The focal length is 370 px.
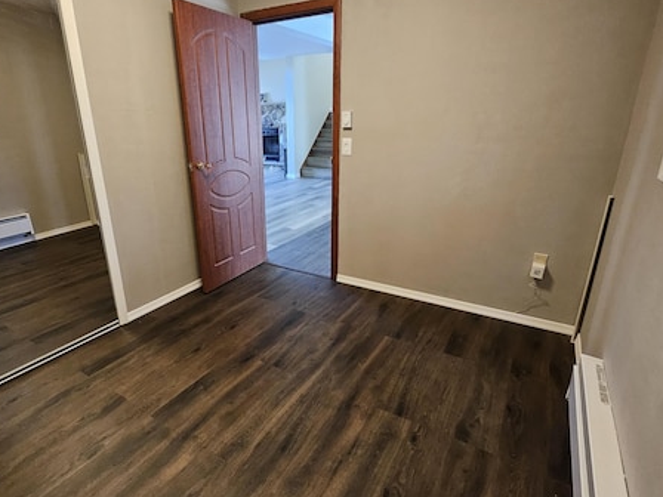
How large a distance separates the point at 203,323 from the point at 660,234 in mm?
2278

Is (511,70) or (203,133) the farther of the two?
(203,133)

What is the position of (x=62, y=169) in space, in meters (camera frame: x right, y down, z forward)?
(-1.72, -0.51, 2.28)

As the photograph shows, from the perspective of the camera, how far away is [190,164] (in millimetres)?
2509

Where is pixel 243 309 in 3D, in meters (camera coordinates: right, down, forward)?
(-0.63, 0.43, 2.60)

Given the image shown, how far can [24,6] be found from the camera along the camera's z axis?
6.27ft

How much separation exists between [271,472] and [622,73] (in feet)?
7.97

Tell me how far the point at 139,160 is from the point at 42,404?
1434mm

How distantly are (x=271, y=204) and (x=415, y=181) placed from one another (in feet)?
10.9

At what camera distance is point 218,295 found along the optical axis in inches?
110

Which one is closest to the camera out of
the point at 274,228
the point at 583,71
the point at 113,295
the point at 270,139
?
the point at 583,71

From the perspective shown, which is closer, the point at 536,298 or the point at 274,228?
the point at 536,298

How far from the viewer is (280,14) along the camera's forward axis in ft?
8.64

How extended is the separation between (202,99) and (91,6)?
0.75 metres

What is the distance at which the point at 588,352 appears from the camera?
1895mm

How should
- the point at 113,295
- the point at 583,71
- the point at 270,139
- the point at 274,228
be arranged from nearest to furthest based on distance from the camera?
the point at 583,71 → the point at 113,295 → the point at 274,228 → the point at 270,139

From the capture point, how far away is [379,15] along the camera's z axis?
2334mm

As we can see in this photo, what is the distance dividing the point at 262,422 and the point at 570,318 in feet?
6.34

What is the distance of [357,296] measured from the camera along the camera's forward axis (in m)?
2.82

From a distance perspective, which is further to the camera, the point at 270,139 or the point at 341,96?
the point at 270,139

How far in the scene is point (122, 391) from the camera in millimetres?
1793

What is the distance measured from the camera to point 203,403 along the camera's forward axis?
175 centimetres

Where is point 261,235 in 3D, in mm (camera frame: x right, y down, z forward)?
(-642, -113, 3323)
